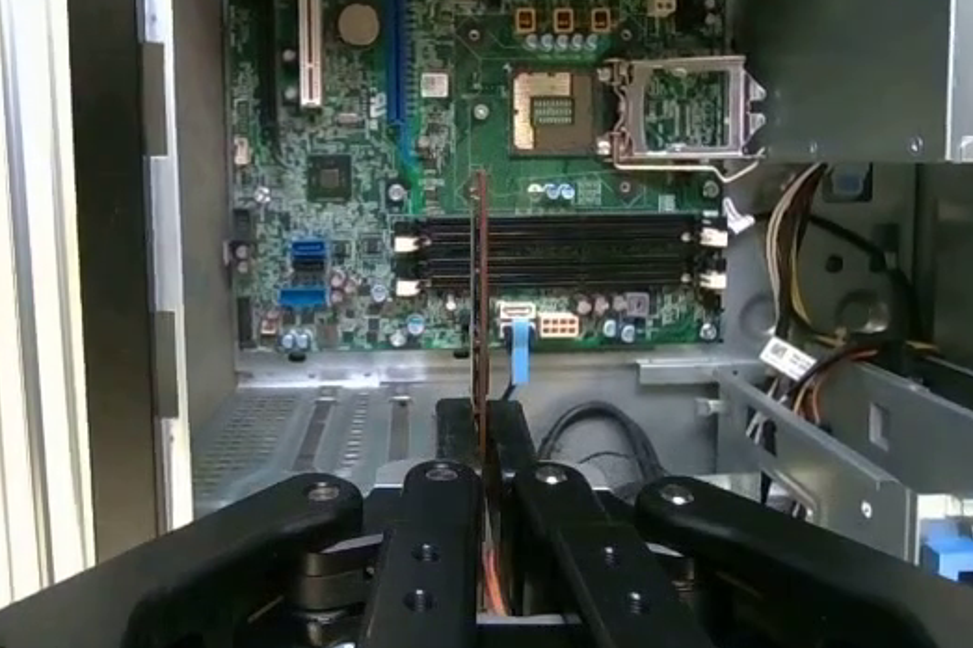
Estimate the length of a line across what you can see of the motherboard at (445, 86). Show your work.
Actual size ≈ 24.4 cm
Edge pixels: (229, 89), (739, 83)
Apparent size = √((739 − 229)² + (89 − 83)²) = 510 px
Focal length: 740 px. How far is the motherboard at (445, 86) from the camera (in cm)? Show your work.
Depth = focal length × actual size / apparent size = 740 × 24.4 / 510 = 35.4 cm
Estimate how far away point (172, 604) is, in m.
0.09
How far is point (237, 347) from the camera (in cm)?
36.9
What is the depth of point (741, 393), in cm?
34.6
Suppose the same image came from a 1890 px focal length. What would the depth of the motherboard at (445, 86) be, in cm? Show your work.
Depth = focal length × actual size / apparent size = 1890 × 24.4 / 510 = 90.4 cm
